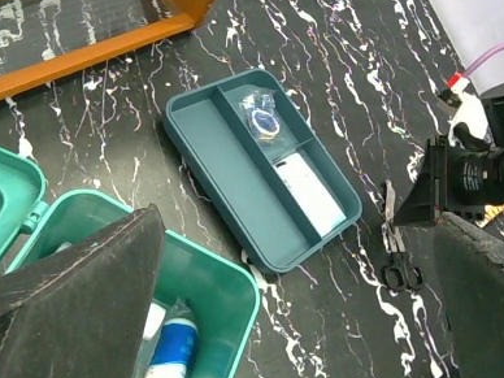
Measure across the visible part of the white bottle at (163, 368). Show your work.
Physical size ≈ 2.8 cm
Endpoints: (151, 364), (185, 375)
Size in pixels = √((185 - 151)² + (375 - 364)²) = 36 px
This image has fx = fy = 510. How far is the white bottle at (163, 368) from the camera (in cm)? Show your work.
Depth = focal length × physical size / size in pixels = 510 × 2.8 / 36 = 39.7 cm
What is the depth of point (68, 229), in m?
0.375
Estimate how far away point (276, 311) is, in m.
0.506
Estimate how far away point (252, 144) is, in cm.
56.5
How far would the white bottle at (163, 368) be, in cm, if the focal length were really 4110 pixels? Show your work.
Depth = focal length × physical size / size in pixels = 4110 × 2.8 / 36 = 319.7 cm
